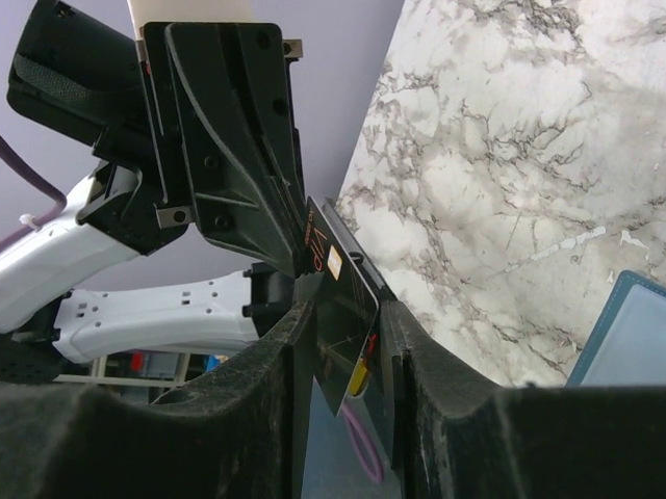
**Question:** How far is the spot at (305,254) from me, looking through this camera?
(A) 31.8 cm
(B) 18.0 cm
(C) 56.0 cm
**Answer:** B

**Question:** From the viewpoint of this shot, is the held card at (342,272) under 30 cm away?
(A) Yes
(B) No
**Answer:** A

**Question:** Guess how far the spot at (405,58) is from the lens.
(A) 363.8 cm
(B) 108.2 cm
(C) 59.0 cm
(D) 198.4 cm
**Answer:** C

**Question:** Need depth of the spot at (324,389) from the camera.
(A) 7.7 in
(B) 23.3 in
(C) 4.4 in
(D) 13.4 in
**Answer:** A

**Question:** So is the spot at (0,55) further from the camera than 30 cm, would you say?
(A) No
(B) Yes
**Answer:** B

